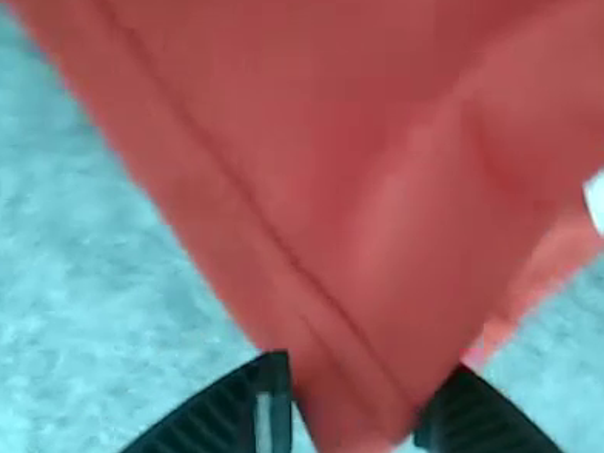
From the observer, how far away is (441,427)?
0.108 m

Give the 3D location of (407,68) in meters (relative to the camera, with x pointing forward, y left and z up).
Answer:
(0.133, -0.020, 0.030)

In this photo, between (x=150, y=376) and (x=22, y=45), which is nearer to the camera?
(x=22, y=45)

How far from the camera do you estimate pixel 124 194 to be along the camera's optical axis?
0.158 meters

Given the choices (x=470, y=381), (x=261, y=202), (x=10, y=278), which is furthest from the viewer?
(x=10, y=278)

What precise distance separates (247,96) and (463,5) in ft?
0.145

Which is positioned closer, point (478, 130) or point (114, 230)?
point (478, 130)

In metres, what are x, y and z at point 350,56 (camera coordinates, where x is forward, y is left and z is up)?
(0.133, -0.009, 0.032)

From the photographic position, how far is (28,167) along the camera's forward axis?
156 millimetres

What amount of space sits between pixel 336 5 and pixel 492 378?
0.336 ft

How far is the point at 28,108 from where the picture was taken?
0.151 meters

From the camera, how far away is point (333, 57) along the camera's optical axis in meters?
0.133

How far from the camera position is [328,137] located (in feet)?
0.452

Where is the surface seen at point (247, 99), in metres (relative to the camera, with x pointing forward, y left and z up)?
(0.137, 0.011, 0.025)

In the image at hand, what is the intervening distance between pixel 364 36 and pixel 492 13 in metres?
0.024

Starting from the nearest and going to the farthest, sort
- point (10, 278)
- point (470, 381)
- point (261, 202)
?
point (470, 381) → point (261, 202) → point (10, 278)

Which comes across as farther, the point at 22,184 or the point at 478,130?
the point at 22,184

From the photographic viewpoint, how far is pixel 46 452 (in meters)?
0.184

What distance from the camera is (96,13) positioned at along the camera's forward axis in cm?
13.4

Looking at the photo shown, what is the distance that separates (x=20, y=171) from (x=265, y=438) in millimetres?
82

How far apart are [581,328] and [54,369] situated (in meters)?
0.132

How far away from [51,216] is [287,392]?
73 millimetres

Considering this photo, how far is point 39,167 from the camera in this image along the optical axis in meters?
0.156
